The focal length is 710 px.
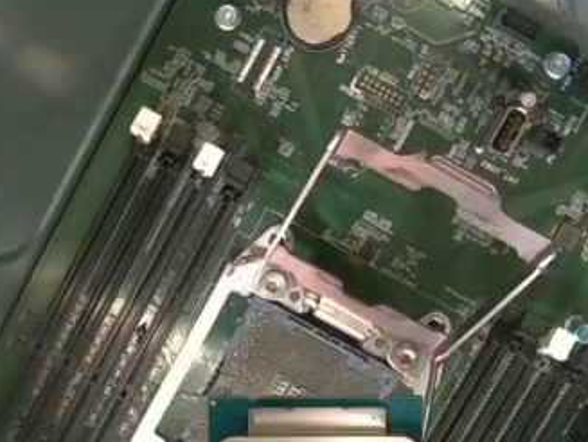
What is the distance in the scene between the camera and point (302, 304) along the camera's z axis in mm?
221

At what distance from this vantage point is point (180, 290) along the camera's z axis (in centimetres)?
22.2

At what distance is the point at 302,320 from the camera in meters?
0.221

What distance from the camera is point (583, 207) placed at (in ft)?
0.730

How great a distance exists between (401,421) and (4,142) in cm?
10.6

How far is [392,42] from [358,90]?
0.059 feet

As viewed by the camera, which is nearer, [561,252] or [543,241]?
[543,241]

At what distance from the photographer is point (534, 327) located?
20.6cm

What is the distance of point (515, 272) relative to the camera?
0.734 feet

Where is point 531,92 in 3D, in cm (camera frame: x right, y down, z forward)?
(7.3, -4.0, 22.0)

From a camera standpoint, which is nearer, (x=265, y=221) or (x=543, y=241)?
(x=543, y=241)

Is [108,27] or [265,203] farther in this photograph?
[265,203]

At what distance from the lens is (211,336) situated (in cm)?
22.4

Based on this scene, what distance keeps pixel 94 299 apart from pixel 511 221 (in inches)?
4.99

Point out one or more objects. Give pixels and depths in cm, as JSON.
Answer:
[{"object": "open socket", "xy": [304, 353], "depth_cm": 22.2}]

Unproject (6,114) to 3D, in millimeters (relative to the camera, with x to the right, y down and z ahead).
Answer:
(-62, -23, 151)

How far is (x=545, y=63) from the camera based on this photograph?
219mm
